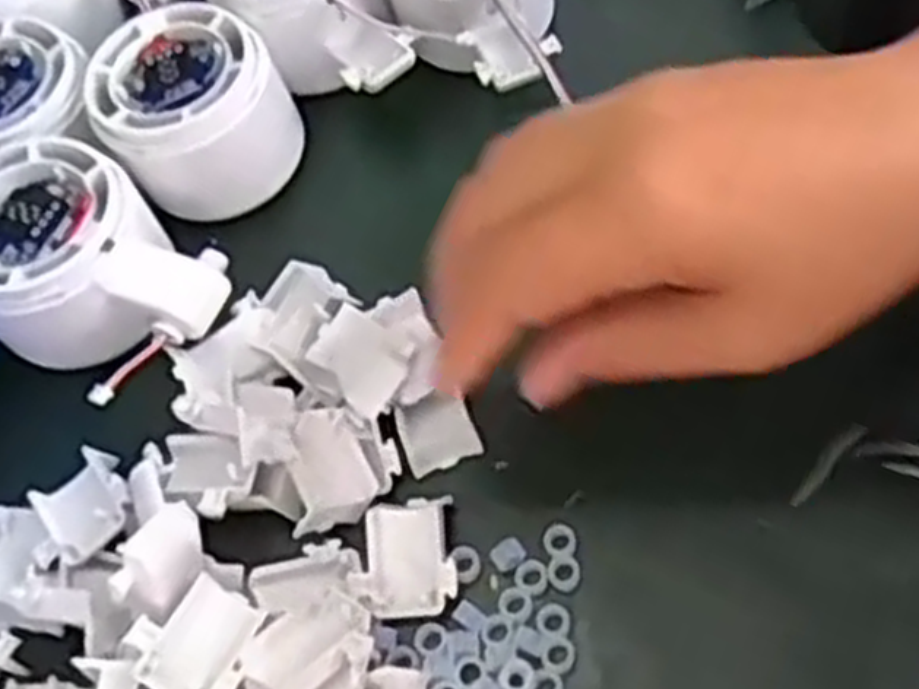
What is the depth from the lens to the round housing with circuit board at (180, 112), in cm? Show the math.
Edges: (122, 26), (275, 196)
Actual size across the view ≈ 7.7 cm
Size in pixels = √((275 − 122)² + (196 − 26)²) = 229 px
Focal length ≈ 1140 px
Distance = focal length × actual size / size in pixels = 1140 × 7.7 / 229 = 38.3 cm
